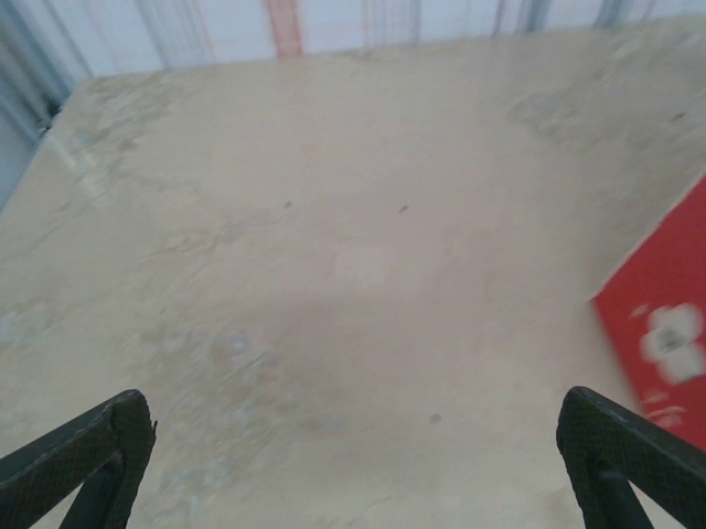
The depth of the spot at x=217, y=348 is 0.273m.
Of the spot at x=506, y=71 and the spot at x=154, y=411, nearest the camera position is the spot at x=154, y=411.
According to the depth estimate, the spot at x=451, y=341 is 0.263m from the camera.
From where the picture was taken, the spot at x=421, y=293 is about 0.284m away.
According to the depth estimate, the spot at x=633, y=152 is 0.346m from the camera.
